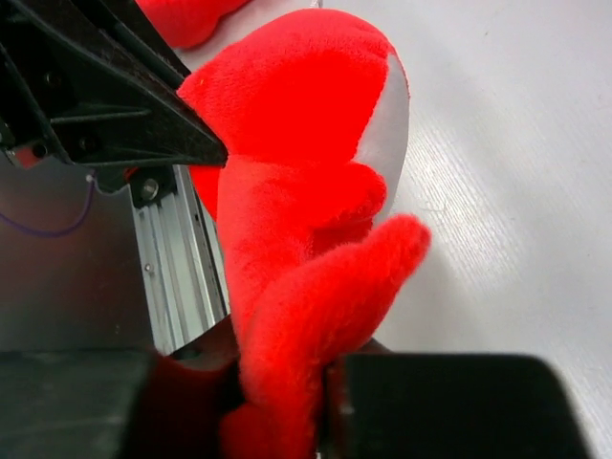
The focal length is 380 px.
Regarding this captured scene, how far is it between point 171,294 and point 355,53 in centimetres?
38.6

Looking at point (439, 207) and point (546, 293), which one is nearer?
point (546, 293)

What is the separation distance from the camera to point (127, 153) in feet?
0.574

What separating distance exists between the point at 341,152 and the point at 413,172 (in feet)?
0.786

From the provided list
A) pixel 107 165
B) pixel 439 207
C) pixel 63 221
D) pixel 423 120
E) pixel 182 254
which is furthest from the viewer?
pixel 63 221

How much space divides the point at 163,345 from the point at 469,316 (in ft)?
1.098

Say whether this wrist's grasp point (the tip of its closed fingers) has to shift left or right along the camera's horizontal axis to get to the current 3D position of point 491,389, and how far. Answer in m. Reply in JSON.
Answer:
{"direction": "right", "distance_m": 0.021}

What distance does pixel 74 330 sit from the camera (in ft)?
1.671

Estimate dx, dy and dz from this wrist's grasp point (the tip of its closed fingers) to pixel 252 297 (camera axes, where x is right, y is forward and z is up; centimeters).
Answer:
(-0.9, -5.3, 0.3)

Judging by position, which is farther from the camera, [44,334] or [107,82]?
[44,334]

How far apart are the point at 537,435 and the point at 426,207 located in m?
0.335

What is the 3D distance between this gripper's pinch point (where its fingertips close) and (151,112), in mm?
91

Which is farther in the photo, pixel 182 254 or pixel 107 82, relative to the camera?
pixel 182 254

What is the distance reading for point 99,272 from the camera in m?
0.516

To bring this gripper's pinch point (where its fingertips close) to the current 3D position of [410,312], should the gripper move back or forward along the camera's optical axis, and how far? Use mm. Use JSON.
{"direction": "forward", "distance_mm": 184}

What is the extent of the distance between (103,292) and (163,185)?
16.6cm

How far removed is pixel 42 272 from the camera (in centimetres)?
57.0

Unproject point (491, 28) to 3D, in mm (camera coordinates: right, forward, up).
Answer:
(179, 363, 198)

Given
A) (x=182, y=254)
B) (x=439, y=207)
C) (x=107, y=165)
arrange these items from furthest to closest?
(x=182, y=254), (x=439, y=207), (x=107, y=165)

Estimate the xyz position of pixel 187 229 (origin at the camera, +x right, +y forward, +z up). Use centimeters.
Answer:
(-14.9, 46.9, 0.4)

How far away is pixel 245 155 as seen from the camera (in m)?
0.152

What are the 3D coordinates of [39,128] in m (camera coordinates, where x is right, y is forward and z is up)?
(-0.122, 0.170, 0.047)

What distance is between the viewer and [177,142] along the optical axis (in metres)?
0.161

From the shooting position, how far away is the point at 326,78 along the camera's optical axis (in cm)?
14.5

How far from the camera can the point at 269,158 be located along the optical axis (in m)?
0.148

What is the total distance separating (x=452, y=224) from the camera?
336 mm

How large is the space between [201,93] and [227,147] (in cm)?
2.5
